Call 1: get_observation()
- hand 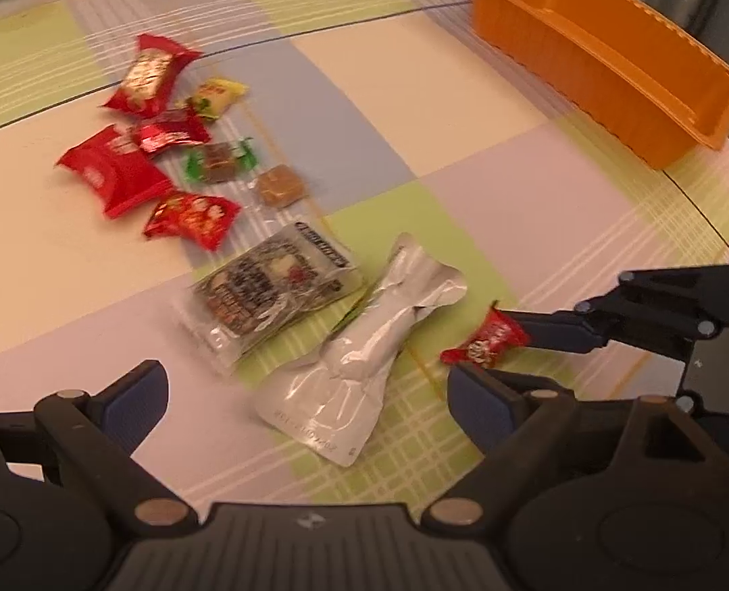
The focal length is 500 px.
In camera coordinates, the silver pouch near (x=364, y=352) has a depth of 21 cm.
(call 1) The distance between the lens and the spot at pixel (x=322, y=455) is 20 cm.
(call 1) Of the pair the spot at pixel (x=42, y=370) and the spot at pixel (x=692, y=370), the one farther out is the spot at pixel (x=42, y=370).
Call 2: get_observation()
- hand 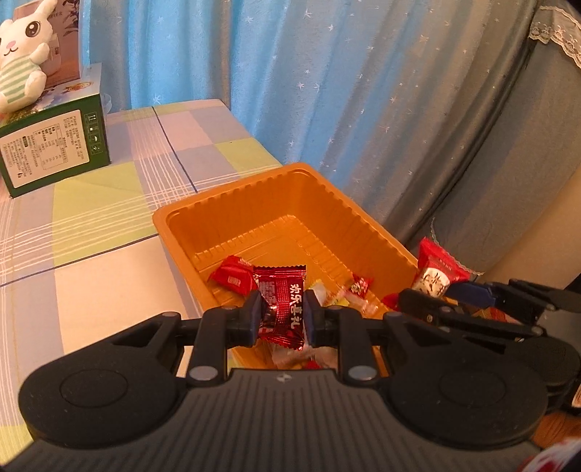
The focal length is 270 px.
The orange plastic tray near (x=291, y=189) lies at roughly 36 cm from the camera.
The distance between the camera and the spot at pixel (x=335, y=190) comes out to 34 cm.
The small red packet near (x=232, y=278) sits 27 cm from the camera.
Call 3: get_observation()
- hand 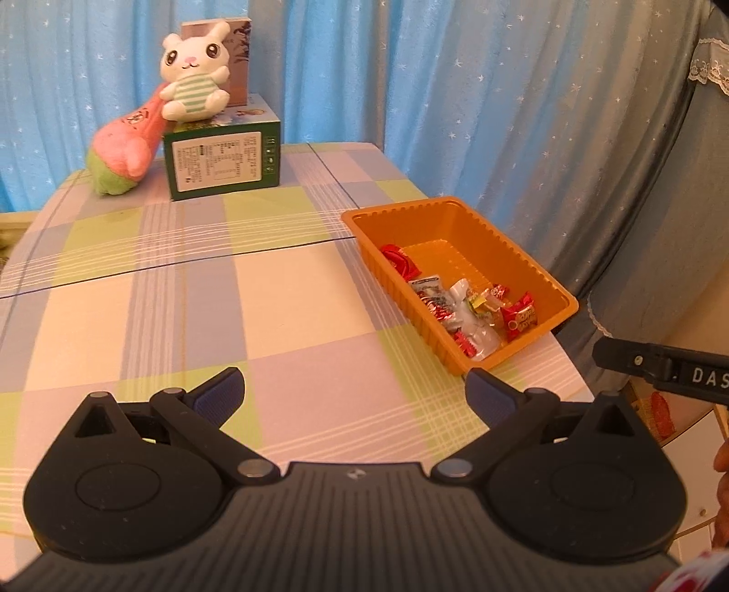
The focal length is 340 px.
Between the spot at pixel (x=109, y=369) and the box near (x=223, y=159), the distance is 39 cm.
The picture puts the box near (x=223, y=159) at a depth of 52 cm.
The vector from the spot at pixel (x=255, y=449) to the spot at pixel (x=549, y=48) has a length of 111 cm.
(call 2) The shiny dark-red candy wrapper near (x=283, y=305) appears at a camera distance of 15 cm.
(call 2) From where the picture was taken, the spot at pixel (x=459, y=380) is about 5 cm away.
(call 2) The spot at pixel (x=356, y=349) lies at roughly 7 cm from the camera.
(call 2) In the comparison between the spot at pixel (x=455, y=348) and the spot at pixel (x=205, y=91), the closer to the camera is the spot at pixel (x=455, y=348).
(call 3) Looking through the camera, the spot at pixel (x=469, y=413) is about 32 cm away.
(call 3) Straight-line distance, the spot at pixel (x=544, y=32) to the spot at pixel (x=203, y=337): 107 cm.
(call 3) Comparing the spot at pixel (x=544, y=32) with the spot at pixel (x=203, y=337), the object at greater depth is the spot at pixel (x=544, y=32).
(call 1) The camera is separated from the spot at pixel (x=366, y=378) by 21 cm.
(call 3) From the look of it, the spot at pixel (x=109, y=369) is 29 cm from the camera.
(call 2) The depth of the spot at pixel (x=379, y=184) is 106 cm.
